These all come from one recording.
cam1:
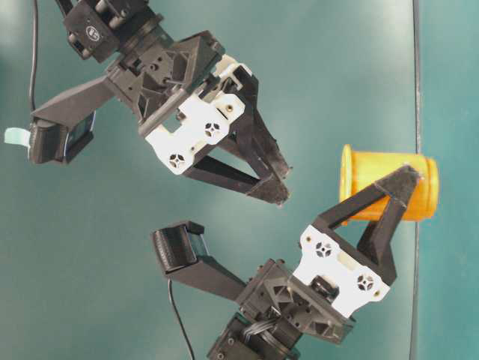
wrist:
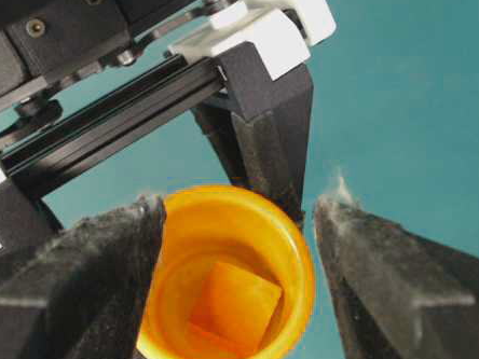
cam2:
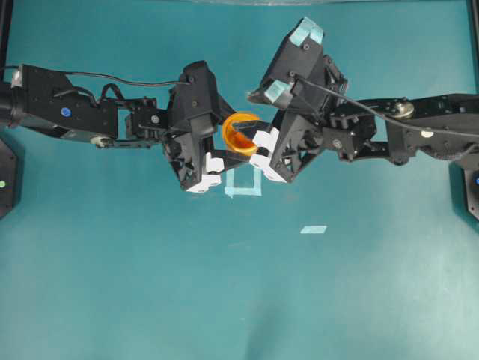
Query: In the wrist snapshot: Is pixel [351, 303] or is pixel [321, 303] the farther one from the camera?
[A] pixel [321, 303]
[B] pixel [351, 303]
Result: [A] pixel [321, 303]
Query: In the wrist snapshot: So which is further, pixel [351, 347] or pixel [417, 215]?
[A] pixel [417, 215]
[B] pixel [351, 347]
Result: [A] pixel [417, 215]
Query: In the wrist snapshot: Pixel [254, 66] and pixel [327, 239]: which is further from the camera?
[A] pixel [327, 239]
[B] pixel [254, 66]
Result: [B] pixel [254, 66]
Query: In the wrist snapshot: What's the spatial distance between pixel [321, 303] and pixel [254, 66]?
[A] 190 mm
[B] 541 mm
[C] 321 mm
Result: [A] 190 mm
